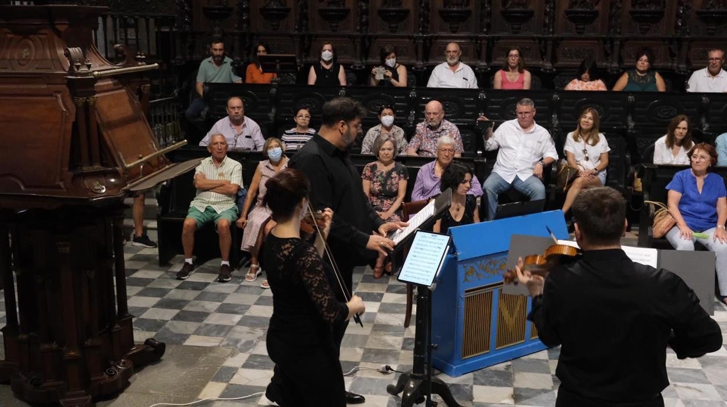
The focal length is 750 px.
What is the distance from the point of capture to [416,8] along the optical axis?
10.4 meters

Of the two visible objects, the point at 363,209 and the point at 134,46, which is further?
the point at 134,46

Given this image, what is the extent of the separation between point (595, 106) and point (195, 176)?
439cm

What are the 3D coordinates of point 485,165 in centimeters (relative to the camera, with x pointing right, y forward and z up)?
(120, 734, 37)

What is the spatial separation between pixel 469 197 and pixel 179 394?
2.94m

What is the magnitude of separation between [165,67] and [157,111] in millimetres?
2335

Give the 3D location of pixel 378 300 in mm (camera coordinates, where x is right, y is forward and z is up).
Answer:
(124, 6004, -779)

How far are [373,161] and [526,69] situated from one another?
3792mm

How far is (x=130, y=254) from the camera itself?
7.23 m

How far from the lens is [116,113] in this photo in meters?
4.02

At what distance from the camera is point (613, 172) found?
312 inches

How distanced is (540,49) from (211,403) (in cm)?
759

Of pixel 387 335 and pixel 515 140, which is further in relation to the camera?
pixel 515 140

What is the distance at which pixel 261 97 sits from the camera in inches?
337

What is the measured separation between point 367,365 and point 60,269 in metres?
1.96

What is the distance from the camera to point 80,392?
418 centimetres

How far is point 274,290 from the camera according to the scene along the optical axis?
120 inches

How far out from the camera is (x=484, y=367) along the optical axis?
479cm

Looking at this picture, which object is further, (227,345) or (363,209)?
(227,345)

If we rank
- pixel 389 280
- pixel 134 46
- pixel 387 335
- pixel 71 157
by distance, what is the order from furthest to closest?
1. pixel 134 46
2. pixel 389 280
3. pixel 387 335
4. pixel 71 157

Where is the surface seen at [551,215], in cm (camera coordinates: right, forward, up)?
(125, 495, -8)

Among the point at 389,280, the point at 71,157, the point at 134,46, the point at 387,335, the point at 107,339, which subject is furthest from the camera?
the point at 134,46

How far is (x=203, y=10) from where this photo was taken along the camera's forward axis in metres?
10.4
